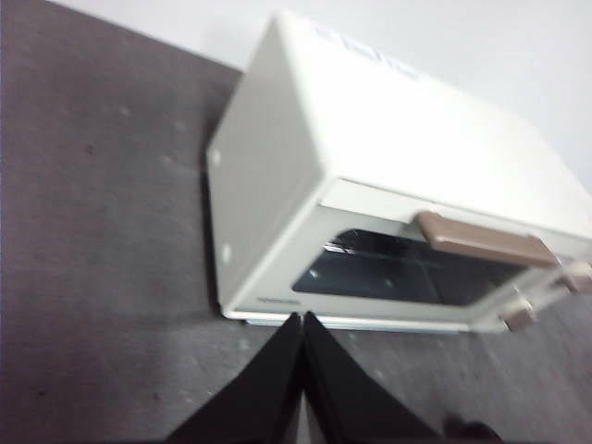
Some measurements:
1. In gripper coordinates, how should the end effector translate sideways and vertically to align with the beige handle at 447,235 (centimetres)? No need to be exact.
The sideways and vertical offset from the gripper's axis to the beige handle at 447,235 is 9 centimetres right and 3 centimetres down.
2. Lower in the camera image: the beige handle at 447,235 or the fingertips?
The fingertips are lower in the camera image.
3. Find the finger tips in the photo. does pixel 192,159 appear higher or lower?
Pixel 192,159 is higher in the photo.
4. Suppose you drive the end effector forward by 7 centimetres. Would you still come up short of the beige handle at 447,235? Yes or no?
Yes
